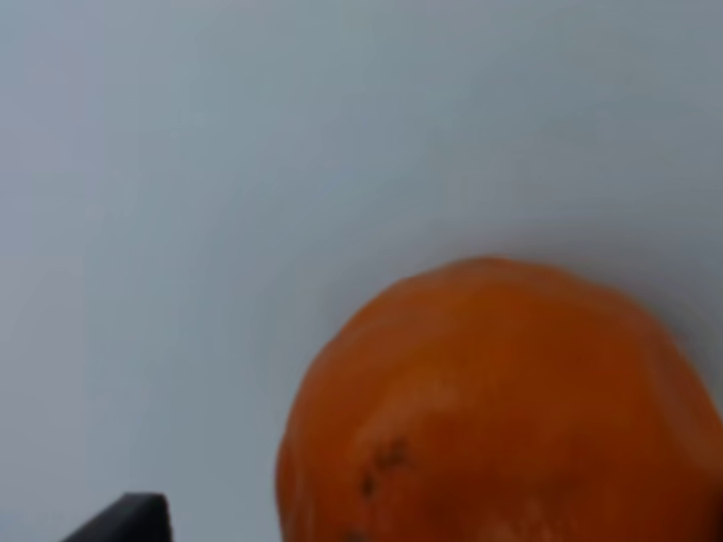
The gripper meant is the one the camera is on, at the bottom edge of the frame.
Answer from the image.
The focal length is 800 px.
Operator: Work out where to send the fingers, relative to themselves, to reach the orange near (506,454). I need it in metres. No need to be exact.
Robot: 0.01 to the right, 0.02 up and 0.01 back
